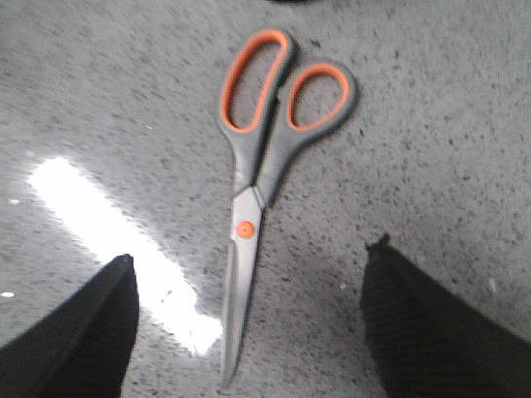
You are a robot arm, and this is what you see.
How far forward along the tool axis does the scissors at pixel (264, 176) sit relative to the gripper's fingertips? Around 0.144 metres
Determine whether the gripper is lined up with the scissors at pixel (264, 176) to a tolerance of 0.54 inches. No
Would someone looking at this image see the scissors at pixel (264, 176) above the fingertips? Yes
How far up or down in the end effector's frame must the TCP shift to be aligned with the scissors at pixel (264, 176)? 0.033 metres down
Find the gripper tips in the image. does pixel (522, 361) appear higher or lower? Lower
